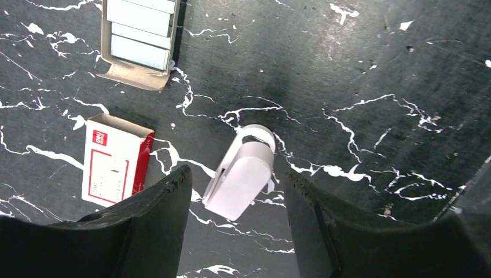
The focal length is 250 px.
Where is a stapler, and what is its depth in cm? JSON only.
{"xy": [244, 171], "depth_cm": 13.9}
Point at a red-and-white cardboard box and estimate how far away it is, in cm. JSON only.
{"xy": [118, 140], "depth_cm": 16.4}
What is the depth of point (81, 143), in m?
0.186
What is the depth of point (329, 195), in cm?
9.8
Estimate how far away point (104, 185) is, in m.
0.181
